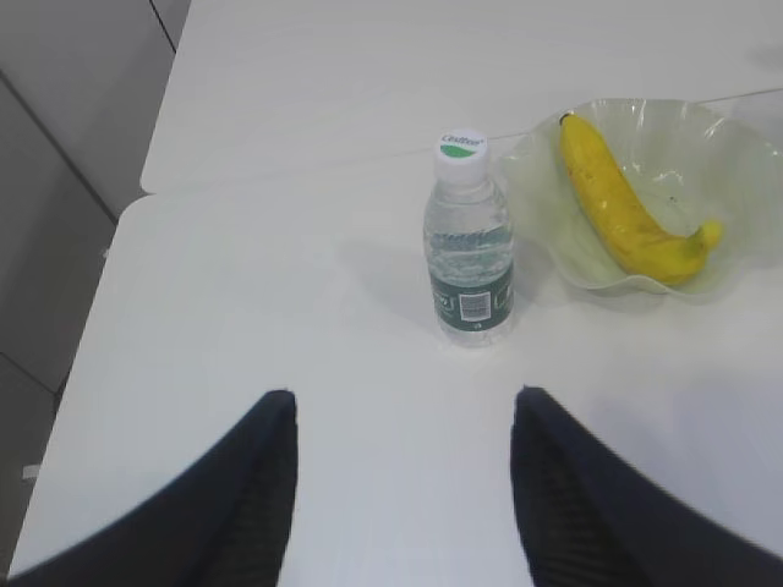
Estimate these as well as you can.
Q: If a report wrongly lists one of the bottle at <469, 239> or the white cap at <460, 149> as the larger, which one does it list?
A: The white cap
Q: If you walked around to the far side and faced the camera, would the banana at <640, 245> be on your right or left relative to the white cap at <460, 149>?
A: Left
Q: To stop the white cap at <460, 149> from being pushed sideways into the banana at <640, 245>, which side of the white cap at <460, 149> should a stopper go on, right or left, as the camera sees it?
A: Right
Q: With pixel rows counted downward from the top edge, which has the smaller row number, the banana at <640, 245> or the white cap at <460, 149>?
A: The white cap
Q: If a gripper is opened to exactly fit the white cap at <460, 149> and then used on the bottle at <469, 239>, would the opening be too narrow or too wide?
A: Too narrow
